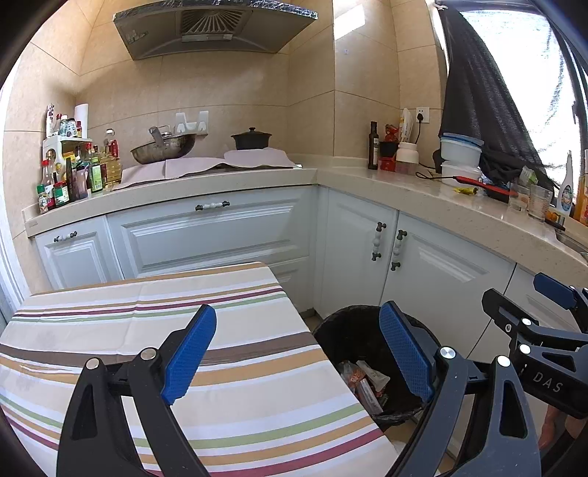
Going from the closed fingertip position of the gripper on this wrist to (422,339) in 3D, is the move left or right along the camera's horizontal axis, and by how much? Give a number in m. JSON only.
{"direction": "right", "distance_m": 0.053}

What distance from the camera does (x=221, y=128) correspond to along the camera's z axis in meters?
1.094

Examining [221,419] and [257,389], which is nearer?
[221,419]

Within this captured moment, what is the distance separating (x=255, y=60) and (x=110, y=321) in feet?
4.708

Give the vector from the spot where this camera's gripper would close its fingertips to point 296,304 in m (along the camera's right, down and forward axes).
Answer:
(-0.004, 0.249, 0.951)

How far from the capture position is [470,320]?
38.3 centimetres

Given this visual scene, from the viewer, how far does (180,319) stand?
0.328 meters

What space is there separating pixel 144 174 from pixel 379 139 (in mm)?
1054

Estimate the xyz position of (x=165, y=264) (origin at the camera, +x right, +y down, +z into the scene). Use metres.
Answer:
(-0.476, 0.066, 0.717)

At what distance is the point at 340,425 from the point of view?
0.179 m

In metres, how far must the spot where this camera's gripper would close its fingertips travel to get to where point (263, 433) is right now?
0.167

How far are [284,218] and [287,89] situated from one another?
91.2cm

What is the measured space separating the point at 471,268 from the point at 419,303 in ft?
0.611

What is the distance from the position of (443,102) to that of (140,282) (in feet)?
4.479

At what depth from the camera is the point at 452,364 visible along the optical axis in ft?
0.200

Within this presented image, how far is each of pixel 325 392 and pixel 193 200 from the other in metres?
0.672

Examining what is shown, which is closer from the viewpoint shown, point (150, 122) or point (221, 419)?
point (221, 419)

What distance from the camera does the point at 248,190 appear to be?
29.69 inches

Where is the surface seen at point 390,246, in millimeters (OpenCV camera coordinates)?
(262, 1, 599)

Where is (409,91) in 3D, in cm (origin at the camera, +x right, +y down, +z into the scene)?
(59.9, -82.7, 87.9)

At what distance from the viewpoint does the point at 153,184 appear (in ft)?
1.920

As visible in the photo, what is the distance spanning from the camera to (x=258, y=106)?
1.129 meters

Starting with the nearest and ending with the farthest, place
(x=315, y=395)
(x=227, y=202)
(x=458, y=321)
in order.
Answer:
(x=315, y=395)
(x=458, y=321)
(x=227, y=202)

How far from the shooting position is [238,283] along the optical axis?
438 mm

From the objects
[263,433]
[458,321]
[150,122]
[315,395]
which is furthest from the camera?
[150,122]

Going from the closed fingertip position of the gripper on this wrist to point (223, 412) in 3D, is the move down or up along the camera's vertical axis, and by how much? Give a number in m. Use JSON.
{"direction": "down", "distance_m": 0.150}

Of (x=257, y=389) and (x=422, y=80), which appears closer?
(x=257, y=389)
